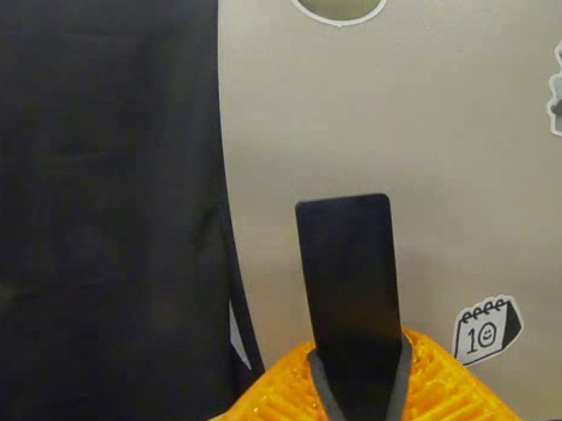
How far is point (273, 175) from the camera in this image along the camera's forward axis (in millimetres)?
145

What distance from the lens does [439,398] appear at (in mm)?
93

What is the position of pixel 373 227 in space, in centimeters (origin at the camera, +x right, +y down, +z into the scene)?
(2.9, 0.7, 12.2)

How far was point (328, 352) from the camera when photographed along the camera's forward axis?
0.126m

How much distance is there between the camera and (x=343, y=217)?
0.403ft

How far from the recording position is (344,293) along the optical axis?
0.125 m

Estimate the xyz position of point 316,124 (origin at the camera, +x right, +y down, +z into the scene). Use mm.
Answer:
(13, -37, 146)

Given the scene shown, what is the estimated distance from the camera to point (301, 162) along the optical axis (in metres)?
0.146

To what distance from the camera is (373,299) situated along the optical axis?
124 mm

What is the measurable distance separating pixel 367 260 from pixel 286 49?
96mm

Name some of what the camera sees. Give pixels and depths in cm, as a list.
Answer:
- dark upright handle (349, 279): 12.4 cm

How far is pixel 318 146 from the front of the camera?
146 mm
